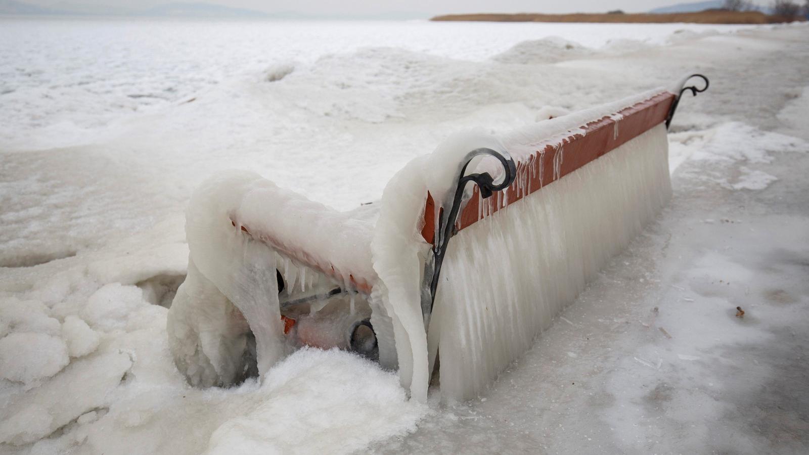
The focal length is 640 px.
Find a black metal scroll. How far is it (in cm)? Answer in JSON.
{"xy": [455, 209], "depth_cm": 131.2}
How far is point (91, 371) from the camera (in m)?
1.833
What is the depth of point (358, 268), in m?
1.418
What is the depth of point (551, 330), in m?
1.811
